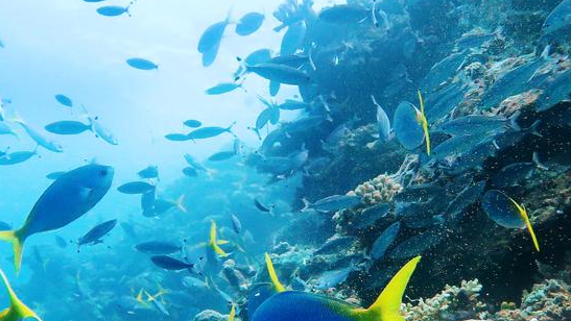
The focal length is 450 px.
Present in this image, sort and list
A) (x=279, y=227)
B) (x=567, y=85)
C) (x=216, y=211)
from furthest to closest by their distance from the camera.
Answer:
1. (x=216, y=211)
2. (x=279, y=227)
3. (x=567, y=85)

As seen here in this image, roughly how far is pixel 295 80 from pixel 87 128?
431cm

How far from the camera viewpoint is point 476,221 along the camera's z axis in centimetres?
474

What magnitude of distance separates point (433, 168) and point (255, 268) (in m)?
7.32

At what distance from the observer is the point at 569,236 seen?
434cm

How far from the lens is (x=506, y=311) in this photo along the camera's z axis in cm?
392

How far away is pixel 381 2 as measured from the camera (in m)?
12.4

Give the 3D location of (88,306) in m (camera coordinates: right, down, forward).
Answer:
(-7.27, 5.45, 16.39)

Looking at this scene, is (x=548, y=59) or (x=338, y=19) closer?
(x=548, y=59)

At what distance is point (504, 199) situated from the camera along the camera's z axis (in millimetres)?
3733

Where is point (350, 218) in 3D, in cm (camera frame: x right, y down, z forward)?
(83, 76, 581)

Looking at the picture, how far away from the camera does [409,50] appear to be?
980 cm

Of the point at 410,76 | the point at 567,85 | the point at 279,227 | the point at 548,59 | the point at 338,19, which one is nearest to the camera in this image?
the point at 567,85

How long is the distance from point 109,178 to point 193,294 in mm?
11455

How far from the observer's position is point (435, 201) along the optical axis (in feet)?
15.5

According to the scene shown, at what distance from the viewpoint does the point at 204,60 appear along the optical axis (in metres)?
9.50

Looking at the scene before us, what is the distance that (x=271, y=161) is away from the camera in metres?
9.35

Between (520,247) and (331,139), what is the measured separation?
5.35 meters

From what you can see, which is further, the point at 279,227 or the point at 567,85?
the point at 279,227

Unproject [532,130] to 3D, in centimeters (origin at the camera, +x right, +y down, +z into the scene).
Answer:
(248, -28, 461)

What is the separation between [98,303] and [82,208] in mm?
15011

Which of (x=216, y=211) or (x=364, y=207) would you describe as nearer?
(x=364, y=207)

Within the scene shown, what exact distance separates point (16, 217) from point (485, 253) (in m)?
72.4
